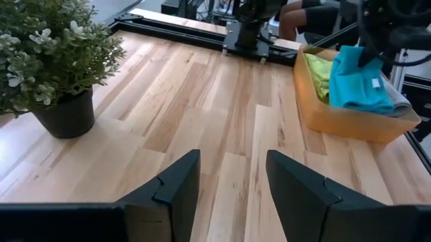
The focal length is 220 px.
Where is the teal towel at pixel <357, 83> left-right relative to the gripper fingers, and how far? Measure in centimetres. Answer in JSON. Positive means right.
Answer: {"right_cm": 23.3}
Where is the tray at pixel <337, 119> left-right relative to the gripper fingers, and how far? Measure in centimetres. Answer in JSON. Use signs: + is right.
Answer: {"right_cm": 20.9}
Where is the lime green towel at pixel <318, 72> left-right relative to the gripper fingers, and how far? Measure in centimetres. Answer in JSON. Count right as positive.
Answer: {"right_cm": 20.1}
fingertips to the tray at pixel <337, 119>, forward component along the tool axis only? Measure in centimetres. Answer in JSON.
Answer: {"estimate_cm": 28.1}
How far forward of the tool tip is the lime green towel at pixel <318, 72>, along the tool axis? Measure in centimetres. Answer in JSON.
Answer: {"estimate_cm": 37.0}
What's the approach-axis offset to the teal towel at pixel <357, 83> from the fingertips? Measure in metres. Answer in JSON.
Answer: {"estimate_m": 0.282}
